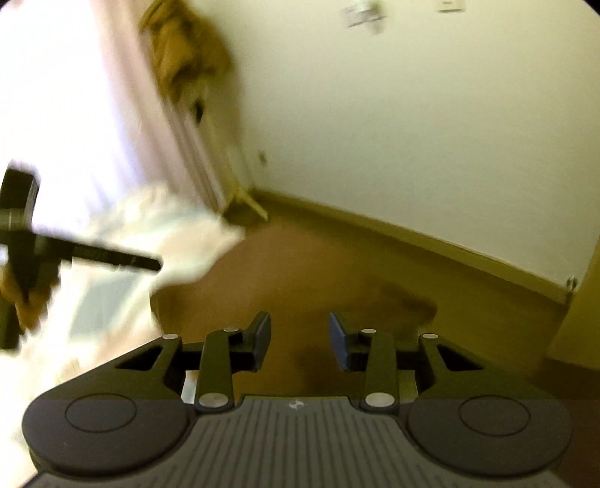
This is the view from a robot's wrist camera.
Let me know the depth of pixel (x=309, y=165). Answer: about 64.1 in
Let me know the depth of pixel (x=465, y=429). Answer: about 1.7 in
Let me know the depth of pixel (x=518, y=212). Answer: about 33.6 in
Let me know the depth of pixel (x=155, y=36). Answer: about 43.0 in
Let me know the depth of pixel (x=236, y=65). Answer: about 56.6 in
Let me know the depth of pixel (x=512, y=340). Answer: about 31.5 in
